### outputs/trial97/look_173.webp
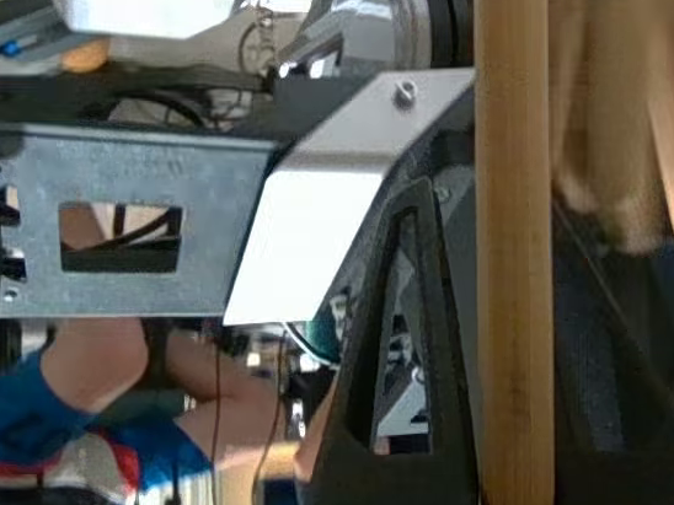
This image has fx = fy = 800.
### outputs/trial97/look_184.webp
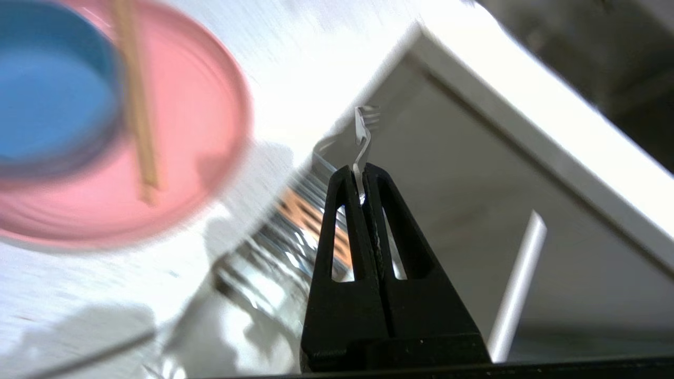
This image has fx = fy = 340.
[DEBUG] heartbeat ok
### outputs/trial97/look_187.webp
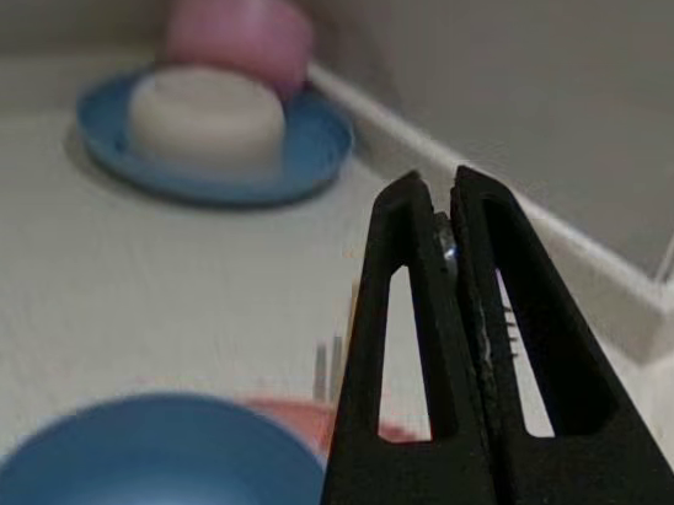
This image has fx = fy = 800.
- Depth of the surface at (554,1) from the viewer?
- approximately 19.1 inches
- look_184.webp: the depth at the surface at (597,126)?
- approximately 16.6 inches
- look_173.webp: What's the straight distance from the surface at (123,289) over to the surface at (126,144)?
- approximately 4.0 inches
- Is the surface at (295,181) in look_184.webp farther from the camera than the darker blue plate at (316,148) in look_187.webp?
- nope
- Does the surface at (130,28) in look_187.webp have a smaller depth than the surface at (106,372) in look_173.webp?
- yep
